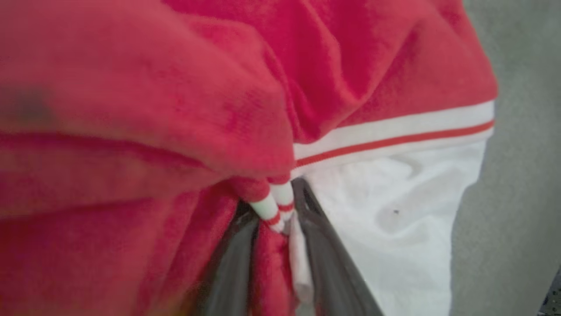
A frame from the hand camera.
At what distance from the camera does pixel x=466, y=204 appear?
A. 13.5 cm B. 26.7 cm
A
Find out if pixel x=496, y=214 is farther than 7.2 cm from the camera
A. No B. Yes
B
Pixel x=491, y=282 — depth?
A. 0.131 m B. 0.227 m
A
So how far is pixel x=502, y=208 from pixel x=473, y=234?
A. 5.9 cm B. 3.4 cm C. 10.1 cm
B
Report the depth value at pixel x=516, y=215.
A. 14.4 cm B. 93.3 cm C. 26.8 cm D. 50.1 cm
A
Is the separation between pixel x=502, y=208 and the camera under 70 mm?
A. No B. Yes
A
